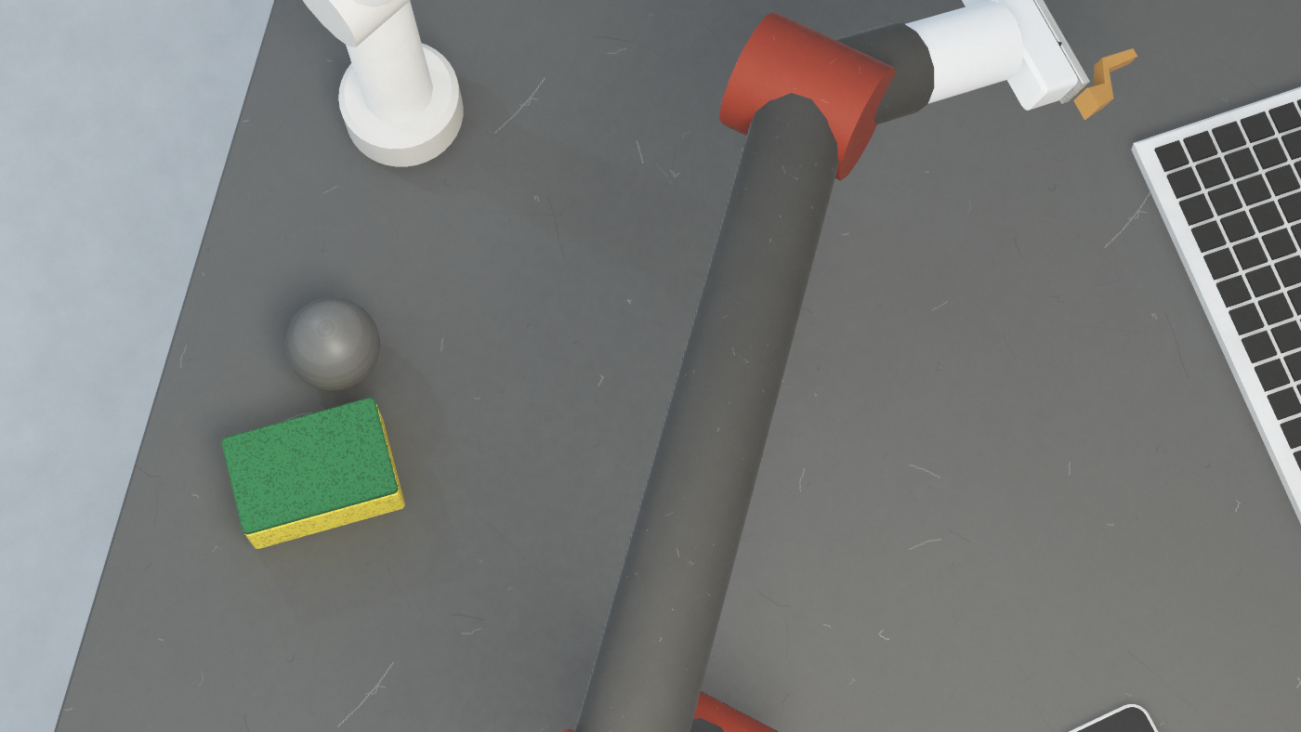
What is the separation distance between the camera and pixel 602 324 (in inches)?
61.25

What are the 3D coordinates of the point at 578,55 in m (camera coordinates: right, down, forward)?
(-0.046, -0.198, 1.618)

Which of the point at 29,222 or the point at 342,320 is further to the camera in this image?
the point at 29,222

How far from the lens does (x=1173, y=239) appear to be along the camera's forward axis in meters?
1.555

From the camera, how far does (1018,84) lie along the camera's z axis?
1455 mm

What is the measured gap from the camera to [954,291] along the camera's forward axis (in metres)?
1.554

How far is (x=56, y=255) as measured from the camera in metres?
2.550

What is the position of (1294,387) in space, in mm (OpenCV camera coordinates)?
(383, 13, 1511)

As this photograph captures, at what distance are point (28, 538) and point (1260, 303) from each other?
135.5 centimetres

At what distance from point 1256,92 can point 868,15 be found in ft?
0.815

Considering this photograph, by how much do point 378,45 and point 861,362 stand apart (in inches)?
13.66

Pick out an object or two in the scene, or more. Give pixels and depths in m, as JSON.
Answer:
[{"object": "sponge", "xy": [312, 473], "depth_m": 1.490}]

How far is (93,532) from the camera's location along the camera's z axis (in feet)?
8.042

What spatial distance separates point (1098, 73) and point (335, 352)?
0.477 metres

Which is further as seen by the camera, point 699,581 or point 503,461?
point 503,461

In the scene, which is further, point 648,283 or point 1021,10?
point 648,283

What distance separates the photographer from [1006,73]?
4.734ft

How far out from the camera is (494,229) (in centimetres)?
158.0
